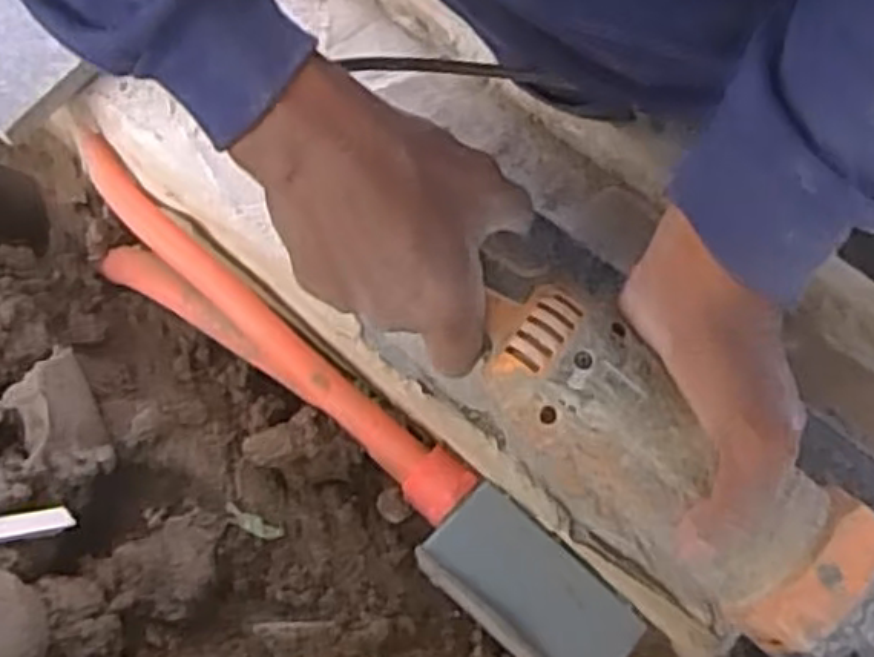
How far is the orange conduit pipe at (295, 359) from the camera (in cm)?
60.8
